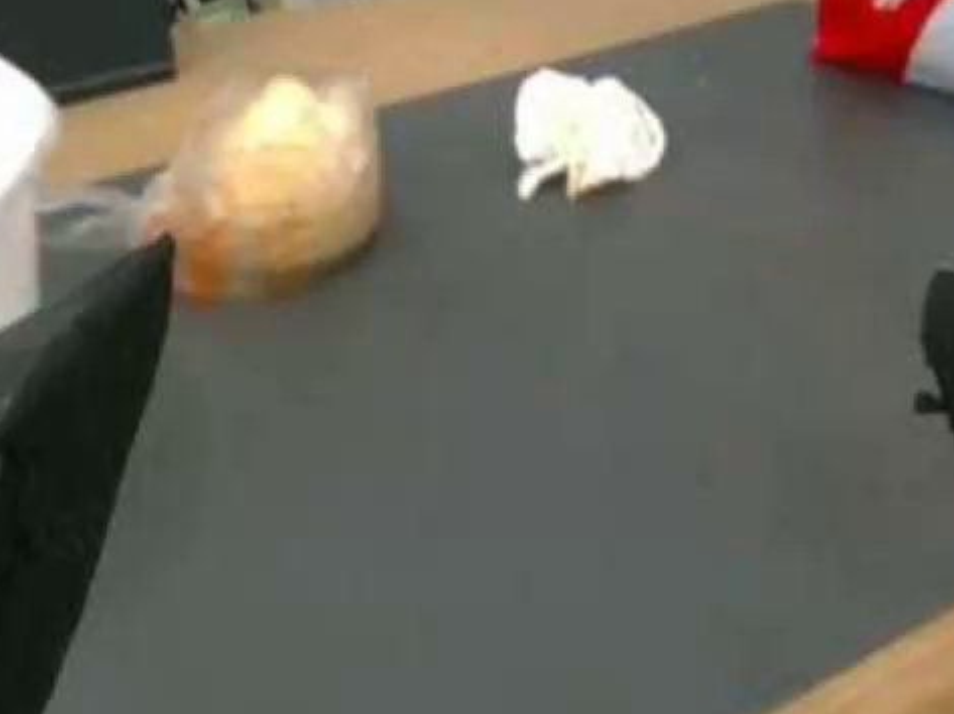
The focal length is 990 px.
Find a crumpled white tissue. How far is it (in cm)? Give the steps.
Location: (589, 132)
Endpoints: (512, 134), (664, 128)
Size in the image = √((664 - 512)² + (134 - 128)²) = 152 px
Real size ≈ 7.0 cm
Depth = focal length × real size / size in the image = 990 × 7.0 / 152 = 45.6 cm
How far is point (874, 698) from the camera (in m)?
0.219
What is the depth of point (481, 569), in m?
0.259
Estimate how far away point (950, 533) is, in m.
0.254
